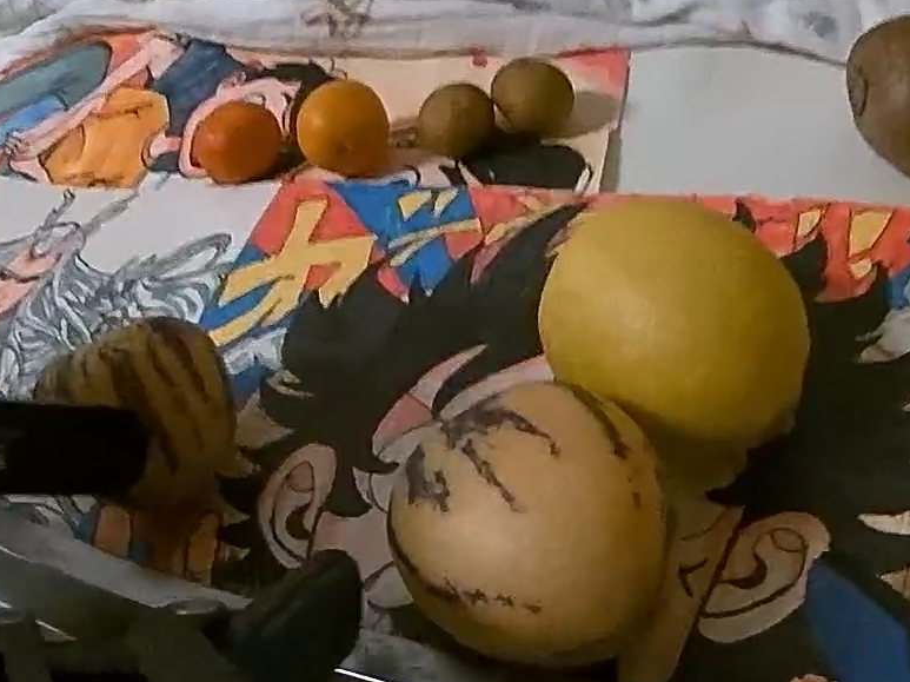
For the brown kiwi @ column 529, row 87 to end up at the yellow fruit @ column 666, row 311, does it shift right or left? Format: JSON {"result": "right"}
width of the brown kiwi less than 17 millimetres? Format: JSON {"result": false}
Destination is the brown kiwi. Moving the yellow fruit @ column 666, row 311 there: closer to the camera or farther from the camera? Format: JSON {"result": "farther"}
